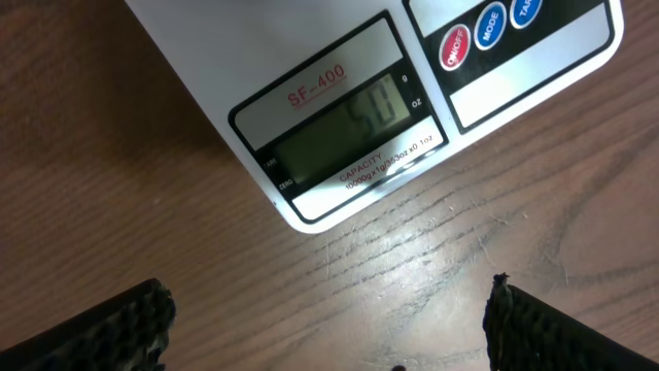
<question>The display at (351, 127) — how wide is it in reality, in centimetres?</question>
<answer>2 cm</answer>
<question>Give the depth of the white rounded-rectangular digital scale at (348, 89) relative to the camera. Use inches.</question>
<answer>Roughly 5 in.</answer>
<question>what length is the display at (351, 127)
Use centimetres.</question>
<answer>It's about 5 cm long.</answer>
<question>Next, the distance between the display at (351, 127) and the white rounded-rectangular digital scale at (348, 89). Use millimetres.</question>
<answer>About 14 mm, straight-line.</answer>
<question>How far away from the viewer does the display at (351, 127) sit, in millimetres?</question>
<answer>The display at (351, 127) sits about 128 mm away.</answer>
